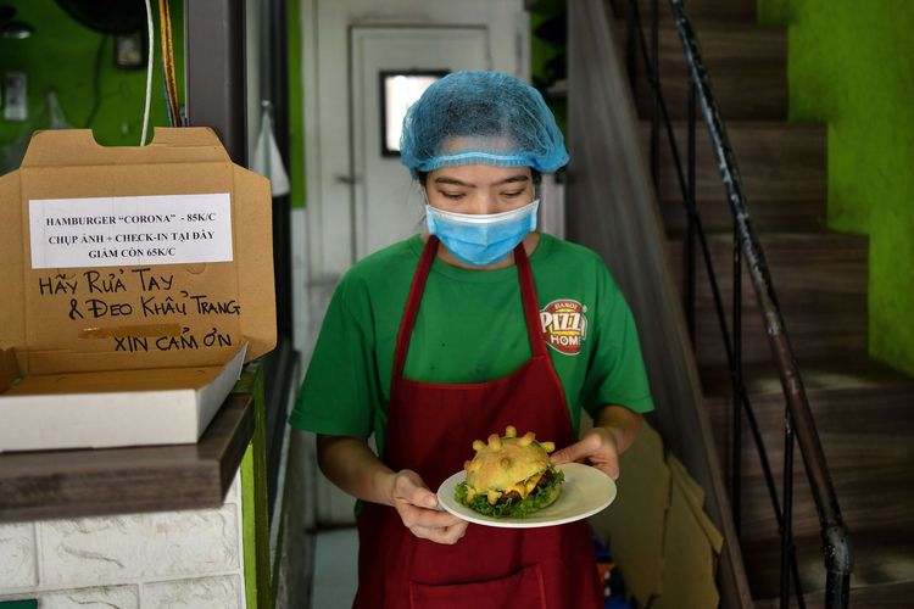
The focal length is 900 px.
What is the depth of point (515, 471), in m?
1.384
